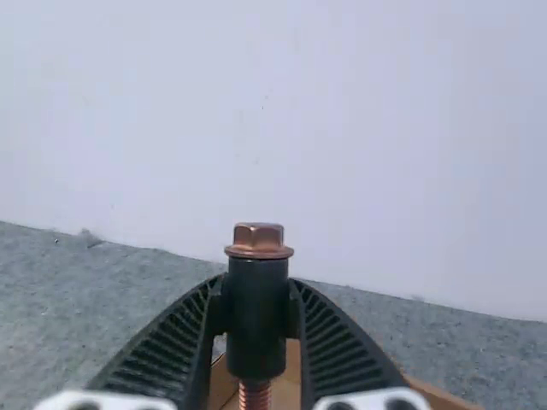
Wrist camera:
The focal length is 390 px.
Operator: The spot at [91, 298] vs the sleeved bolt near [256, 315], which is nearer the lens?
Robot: I'd say the sleeved bolt near [256, 315].
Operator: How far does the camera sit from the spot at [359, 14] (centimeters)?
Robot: 34.8 centimeters.
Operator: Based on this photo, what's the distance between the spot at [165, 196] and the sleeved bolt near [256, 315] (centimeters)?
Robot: Roughly 39.8 centimeters in a straight line.
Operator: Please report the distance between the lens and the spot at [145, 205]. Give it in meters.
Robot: Roughly 0.504 meters.
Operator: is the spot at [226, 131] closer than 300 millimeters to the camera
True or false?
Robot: False
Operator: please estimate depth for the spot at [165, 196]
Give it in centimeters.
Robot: It's about 48.9 centimeters away.
